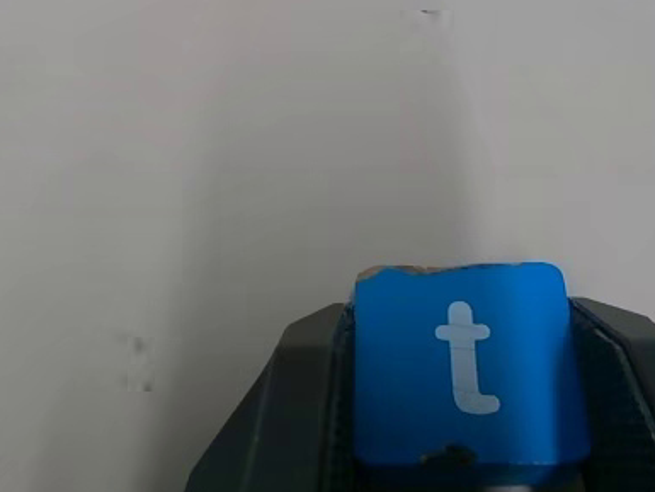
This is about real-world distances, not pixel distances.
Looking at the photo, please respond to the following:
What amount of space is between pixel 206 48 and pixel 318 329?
0.085 meters

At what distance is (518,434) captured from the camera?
0.266ft

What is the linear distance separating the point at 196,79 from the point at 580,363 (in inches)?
3.81

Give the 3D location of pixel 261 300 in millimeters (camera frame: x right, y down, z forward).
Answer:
(-11, 9, 113)

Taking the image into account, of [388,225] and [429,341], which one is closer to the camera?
[429,341]

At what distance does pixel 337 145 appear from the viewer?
13.0 cm

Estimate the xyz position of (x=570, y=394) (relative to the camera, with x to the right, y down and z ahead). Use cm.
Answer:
(3.1, 1.9, 8.3)

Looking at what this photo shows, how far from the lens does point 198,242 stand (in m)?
0.120

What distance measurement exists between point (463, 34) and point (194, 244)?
7.5cm

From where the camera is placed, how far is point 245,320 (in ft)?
0.365

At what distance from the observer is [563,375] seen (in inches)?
3.31

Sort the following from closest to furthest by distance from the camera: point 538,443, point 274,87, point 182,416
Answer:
point 538,443
point 182,416
point 274,87

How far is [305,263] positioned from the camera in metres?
0.116

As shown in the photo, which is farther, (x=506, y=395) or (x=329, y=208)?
(x=329, y=208)

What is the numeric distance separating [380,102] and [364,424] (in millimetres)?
74

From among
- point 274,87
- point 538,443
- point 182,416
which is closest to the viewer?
point 538,443

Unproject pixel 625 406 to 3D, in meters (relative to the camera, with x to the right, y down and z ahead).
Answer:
(0.032, 0.017, 0.069)

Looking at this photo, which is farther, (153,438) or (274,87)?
(274,87)

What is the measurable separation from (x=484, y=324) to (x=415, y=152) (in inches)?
1.92

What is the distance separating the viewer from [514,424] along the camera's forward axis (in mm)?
82

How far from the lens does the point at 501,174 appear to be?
0.406 feet

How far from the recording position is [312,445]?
0.212 feet
